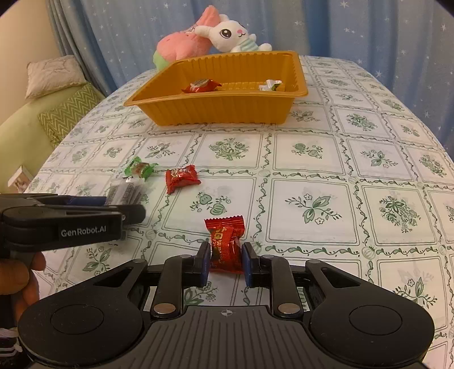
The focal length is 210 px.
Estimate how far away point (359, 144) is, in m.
0.240
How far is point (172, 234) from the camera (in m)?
0.197
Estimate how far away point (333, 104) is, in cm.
31.3
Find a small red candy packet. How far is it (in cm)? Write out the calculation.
Location: (226, 231)
Edges: (224, 218), (230, 272)
Span in the image = sqrt((230 - 224)^2 + (272 - 218)^2) = 54 px
Physical span: about 3.8 cm
Distance = focal length * physical span / span in the image = 210 * 3.8 / 54 = 14.8 cm
